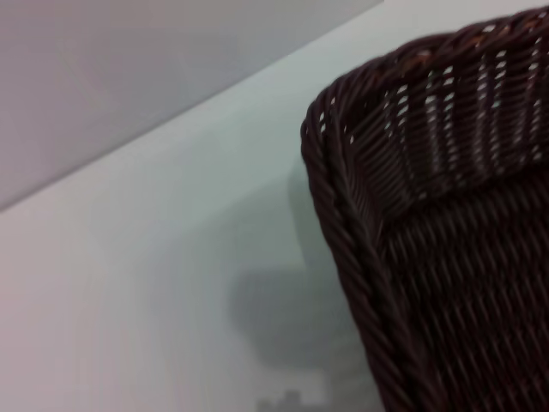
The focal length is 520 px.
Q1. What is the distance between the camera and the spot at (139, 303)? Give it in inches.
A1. 15.8 inches

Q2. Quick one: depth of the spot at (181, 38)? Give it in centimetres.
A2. 40.0 centimetres

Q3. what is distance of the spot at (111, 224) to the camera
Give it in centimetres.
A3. 43.5 centimetres

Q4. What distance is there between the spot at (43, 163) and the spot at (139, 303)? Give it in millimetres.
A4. 146 millimetres

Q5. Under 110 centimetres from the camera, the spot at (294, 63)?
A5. Yes

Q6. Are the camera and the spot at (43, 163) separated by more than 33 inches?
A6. No

